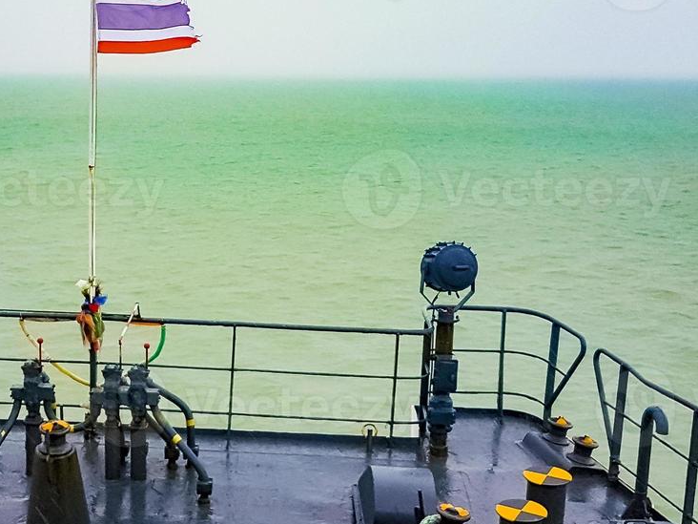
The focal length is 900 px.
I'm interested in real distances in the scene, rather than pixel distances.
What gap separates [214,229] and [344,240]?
577 cm

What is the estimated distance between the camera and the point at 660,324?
28.1 metres

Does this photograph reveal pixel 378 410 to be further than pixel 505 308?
Yes

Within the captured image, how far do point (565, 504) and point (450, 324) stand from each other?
1.60 metres

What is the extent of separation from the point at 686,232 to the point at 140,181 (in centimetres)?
3212

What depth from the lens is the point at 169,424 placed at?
6550 millimetres

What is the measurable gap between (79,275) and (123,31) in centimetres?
2278

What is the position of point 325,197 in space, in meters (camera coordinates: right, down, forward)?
(-1.48, -3.95, 54.41)

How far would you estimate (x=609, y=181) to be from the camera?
69.7 meters

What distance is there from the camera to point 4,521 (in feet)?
18.9

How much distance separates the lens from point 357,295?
27.9 meters

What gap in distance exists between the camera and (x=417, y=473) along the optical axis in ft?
19.2

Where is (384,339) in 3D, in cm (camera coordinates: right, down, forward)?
(82, 187, 2229)

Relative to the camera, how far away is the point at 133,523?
5896 mm

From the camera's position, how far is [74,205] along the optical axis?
4470 cm

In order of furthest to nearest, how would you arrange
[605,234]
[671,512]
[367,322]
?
[605,234] > [367,322] > [671,512]

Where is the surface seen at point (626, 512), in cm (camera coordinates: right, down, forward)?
(191, 174, 665)

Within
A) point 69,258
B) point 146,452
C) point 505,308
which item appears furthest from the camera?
point 69,258

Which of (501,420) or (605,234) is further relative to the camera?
(605,234)

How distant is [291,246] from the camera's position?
35.5 metres

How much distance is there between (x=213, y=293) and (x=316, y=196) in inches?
1107

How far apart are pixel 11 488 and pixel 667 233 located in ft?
153
